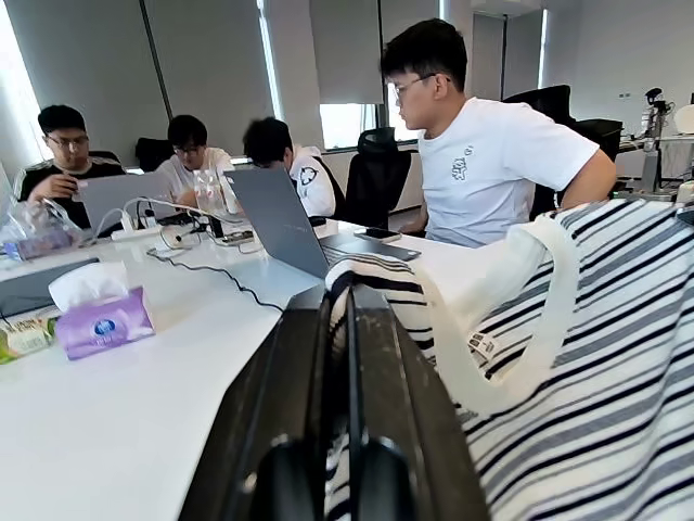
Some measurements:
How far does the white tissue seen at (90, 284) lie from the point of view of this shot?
From the lens, the white tissue seen at (90, 284) is about 0.51 meters away.
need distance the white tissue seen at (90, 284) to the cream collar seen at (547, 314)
Measured in 3D, the distance from the white tissue seen at (90, 284) to the cream collar seen at (547, 314) is 0.60 meters.
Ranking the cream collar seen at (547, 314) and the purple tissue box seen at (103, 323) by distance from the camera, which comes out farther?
In terms of distance to the camera, between the cream collar seen at (547, 314) and the purple tissue box seen at (103, 323) the larger belongs to the purple tissue box.
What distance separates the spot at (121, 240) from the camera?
The distance between the camera and the spot at (121, 240) comes out to 1.15 meters.
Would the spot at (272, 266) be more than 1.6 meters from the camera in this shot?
Nope
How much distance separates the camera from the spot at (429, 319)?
The distance between the lens and the spot at (429, 319) is 0.11 meters.
